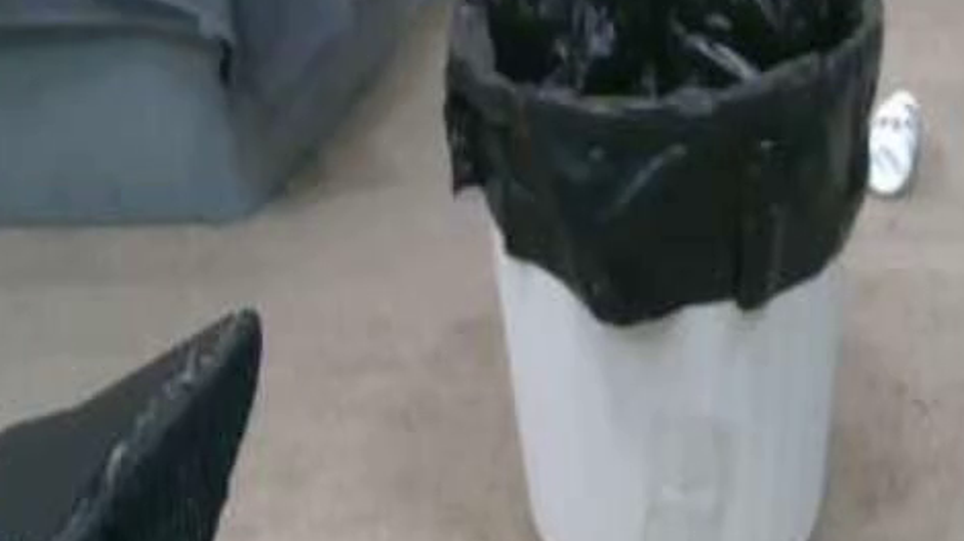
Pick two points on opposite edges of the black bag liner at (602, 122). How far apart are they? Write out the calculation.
Real span ~ 22.4 cm
Opposite edges: (446, 110), (867, 144)
Span in the image = sqrt((867 - 446)**2 + (144 - 110)**2) = 422 px
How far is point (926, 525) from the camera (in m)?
0.645
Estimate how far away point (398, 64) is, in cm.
141.5
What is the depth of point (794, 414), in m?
0.572
